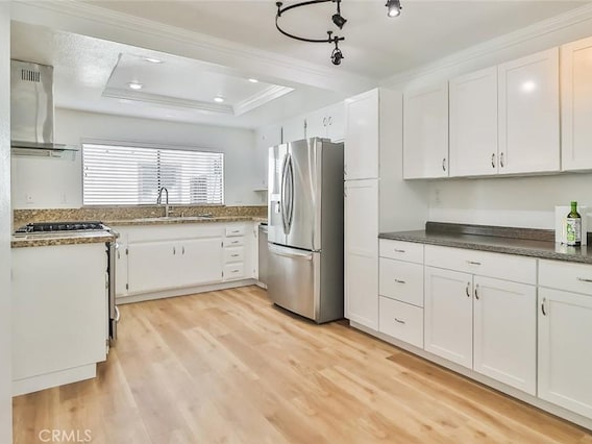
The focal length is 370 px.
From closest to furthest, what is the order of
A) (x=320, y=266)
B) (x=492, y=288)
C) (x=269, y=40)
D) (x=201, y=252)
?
1. (x=492, y=288)
2. (x=269, y=40)
3. (x=320, y=266)
4. (x=201, y=252)

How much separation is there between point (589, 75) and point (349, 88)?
199 cm

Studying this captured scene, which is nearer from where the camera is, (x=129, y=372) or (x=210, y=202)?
(x=129, y=372)

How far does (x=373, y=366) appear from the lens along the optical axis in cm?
261

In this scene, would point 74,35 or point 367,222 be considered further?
point 367,222

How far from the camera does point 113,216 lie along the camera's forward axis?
15.8ft

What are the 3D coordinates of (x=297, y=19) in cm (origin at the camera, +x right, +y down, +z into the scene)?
(1, -137, 254)

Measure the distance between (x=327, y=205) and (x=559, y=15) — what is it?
2.18 m

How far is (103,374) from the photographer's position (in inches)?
101

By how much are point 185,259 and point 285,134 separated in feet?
6.78

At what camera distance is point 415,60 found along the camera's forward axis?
10.6 feet

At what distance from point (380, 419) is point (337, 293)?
1.68 m

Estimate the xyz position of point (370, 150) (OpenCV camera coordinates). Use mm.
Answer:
(633, -603, 3150)

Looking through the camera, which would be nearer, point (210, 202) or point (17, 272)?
point (17, 272)

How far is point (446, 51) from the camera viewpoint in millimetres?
3013

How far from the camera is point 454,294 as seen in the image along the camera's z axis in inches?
96.6

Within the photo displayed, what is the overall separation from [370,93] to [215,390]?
253cm

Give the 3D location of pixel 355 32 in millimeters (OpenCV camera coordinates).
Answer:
(439, -1378, 2718)

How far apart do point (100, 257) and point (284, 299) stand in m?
1.88

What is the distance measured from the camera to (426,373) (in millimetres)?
2503

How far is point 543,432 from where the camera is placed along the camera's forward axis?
1843mm

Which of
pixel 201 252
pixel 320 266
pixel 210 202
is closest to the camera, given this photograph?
pixel 320 266

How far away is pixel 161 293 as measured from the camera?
4.56 m
